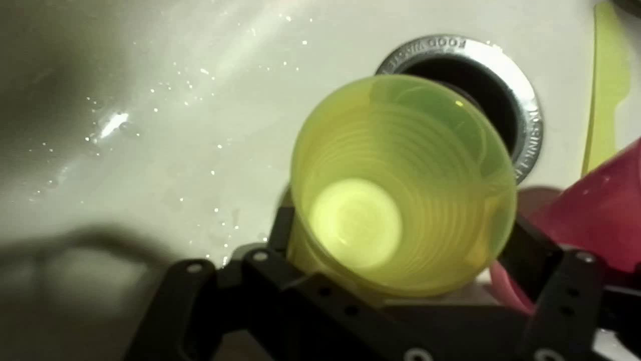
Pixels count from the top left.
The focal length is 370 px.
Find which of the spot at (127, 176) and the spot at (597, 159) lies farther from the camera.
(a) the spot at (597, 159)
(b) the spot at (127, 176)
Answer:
a
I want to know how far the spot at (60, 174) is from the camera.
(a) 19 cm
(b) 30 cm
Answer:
a
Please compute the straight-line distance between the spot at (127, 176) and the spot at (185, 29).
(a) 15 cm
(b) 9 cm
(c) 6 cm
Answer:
b
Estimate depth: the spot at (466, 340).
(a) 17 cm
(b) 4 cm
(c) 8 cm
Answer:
c
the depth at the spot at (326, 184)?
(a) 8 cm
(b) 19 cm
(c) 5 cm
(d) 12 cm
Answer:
b
